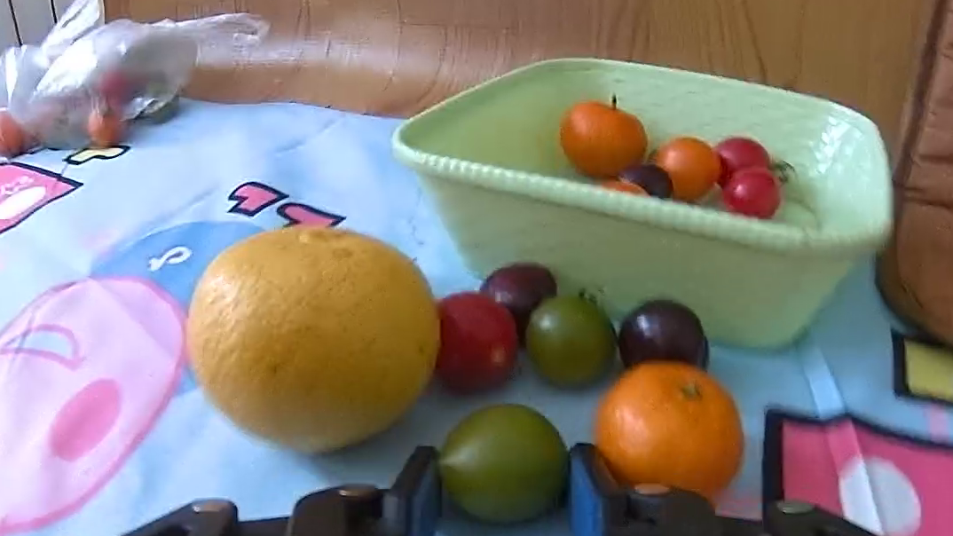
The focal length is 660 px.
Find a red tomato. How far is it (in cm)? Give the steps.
Location: (479, 342)
Endpoints: (476, 392), (479, 292)
Apparent size = sqrt((479 - 476)^2 + (392 - 292)^2) = 100 px
Physical size: about 2.8 cm
Distance = focal length * physical size / apparent size = 660 * 2.8 / 100 = 18.5 cm
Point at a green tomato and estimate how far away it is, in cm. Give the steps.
Location: (504, 459)
Endpoints: (504, 405), (504, 523)
Apparent size = 523 - 405 = 118 px
Physical size: about 2.6 cm
Distance = focal length * physical size / apparent size = 660 * 2.6 / 118 = 14.5 cm
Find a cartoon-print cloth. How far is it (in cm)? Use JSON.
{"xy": [6, 407], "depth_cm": 19.3}
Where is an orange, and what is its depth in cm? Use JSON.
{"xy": [666, 423], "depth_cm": 14.7}
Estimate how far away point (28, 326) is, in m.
0.233
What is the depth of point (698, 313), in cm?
19.8
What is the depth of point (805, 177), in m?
0.287
